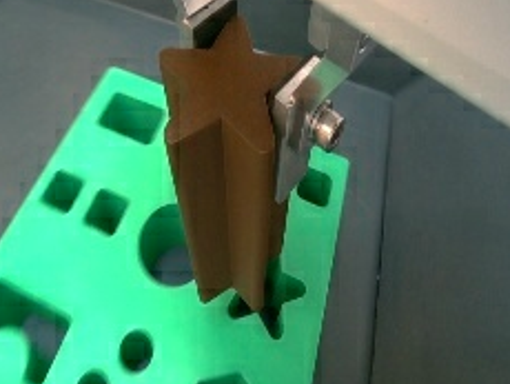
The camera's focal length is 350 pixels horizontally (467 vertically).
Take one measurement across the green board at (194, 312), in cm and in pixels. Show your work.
Actual size ~ 22.7 cm
Edge pixels: (3, 236), (314, 361)
Apparent size = sqrt((314 - 3)**2 + (361 - 236)**2) = 335 px
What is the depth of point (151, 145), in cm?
28.9
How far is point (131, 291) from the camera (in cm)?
23.6
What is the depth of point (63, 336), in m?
0.263
